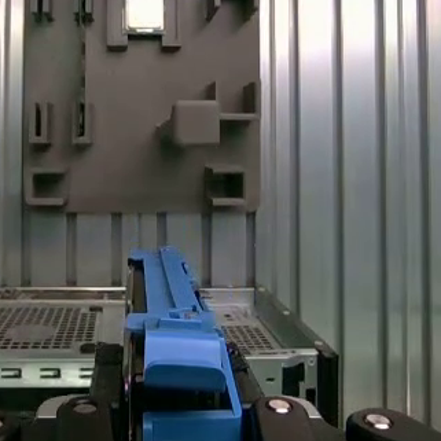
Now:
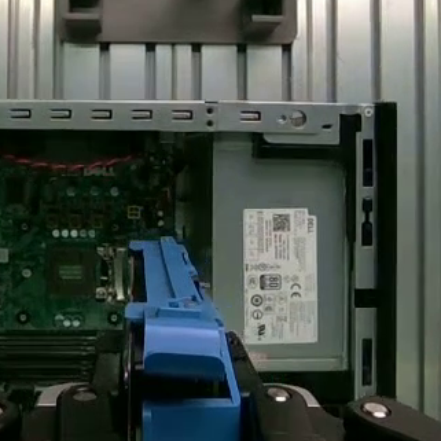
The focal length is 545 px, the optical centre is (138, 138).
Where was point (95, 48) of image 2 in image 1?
[62, 218]
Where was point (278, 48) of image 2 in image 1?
[242, 216]
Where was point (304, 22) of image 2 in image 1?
[268, 189]
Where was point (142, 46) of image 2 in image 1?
[108, 214]
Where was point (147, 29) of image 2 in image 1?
[113, 201]
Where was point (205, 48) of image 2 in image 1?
[170, 216]
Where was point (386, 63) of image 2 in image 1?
[350, 228]
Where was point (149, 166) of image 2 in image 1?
hidden
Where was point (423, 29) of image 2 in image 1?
[386, 193]
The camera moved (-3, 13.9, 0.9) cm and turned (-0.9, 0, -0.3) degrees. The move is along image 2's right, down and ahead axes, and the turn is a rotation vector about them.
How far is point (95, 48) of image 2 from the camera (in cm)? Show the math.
In image 1: (62, 218)
Lens distortion: small
Corrected for the turn = (62, 218) rotated by (0.9, 0, 0.3) degrees = (62, 209)
Shift in y = 209 - 48 = 161 px
Pixels from centre = 209 - 138 = 71 px
Depth = (focal length * move down - pixels from centre * move ahead) / shift = (545 * 13.9 - 71 * 0.9) / 161 = (7575.5 - 63.9) / 161 = 7511.6 / 161 = 46.7 cm
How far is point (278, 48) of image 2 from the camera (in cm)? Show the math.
In image 1: (242, 216)
Lens distortion: small
Corrected for the turn = (242, 216) rotated by (0.9, 0, 0.3) degrees = (241, 208)
Shift in y = 208 - 48 = 160 px
Pixels from centre = 208 - 138 = 70 px
Depth = (focal length * move down - pixels from centre * move ahead) / shift = (545 * 13.9 - 70 * 0.9) / 160 = (7575.5 - 63) / 160 = 7512.5 / 160 = 47.0 cm
